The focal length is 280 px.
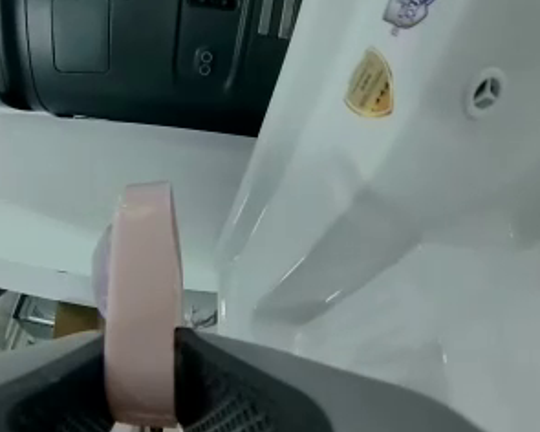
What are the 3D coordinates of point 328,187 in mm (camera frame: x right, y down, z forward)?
(42, -20, 207)

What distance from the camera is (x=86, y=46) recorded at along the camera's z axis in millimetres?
397

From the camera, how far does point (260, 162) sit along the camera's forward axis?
0.966 feet

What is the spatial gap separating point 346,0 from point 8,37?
62.9 cm

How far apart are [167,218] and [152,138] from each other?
16.92 inches

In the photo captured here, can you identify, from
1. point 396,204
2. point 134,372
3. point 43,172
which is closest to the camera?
point 134,372

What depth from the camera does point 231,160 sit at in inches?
19.50

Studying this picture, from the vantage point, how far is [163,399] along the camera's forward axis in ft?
0.264

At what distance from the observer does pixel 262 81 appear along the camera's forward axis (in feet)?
1.756

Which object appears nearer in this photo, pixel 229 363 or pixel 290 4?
pixel 229 363

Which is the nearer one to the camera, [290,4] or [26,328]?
[290,4]

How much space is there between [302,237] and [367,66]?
13.2 centimetres

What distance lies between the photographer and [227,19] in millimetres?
448

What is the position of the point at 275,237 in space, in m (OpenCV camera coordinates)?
(0.006, 0.020, 0.275)

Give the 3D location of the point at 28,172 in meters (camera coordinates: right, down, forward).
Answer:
(-0.371, -0.068, 0.316)

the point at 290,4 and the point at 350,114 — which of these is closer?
the point at 350,114

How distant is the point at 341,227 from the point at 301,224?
45 mm

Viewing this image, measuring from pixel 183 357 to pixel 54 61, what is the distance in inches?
24.28

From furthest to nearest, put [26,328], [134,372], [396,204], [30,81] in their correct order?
[26,328]
[30,81]
[396,204]
[134,372]

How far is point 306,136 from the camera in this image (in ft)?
0.739

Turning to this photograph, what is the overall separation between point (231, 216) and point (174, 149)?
196 millimetres

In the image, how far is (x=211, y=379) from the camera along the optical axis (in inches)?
3.27

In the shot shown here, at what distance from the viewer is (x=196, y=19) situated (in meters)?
0.433
